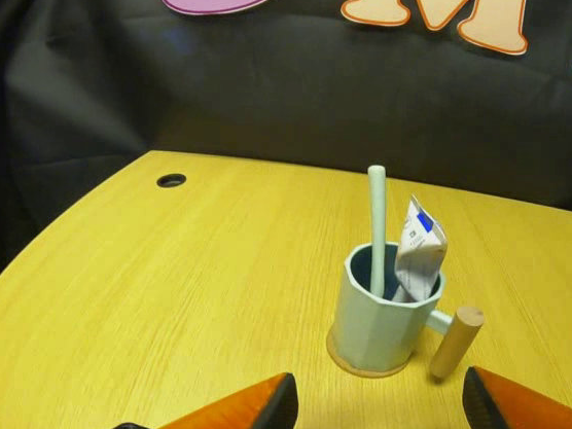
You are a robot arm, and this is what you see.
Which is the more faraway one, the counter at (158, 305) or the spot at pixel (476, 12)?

My answer is the spot at pixel (476, 12).

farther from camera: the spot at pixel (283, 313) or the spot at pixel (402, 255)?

The spot at pixel (283, 313) sits farther back.

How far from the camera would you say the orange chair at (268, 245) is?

No orange chair in view, so I can't say.

